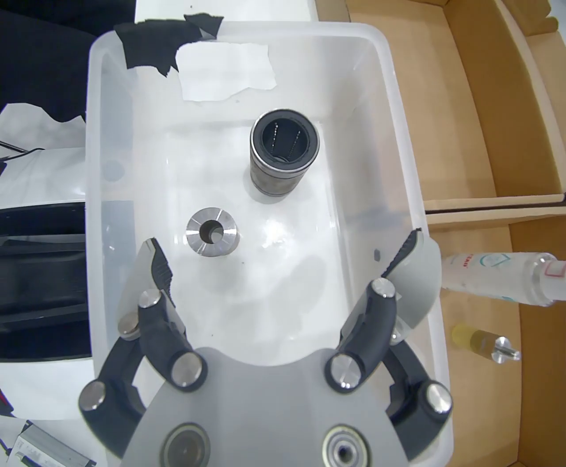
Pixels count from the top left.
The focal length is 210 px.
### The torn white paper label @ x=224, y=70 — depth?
The distance from the camera to the torn white paper label @ x=224, y=70 is 15.9 centimetres.

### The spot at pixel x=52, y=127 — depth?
The distance from the camera to the spot at pixel x=52, y=127 is 75.9 centimetres.

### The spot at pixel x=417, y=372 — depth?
The distance from the camera to the spot at pixel x=417, y=372 is 7.4 centimetres.

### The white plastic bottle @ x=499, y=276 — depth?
The distance from the camera to the white plastic bottle @ x=499, y=276 is 15.2 centimetres.

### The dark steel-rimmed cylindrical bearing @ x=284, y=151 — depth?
The distance from the camera to the dark steel-rimmed cylindrical bearing @ x=284, y=151 is 19.4 centimetres.

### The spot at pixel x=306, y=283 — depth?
The distance from the camera to the spot at pixel x=306, y=283 is 21.2 centimetres.

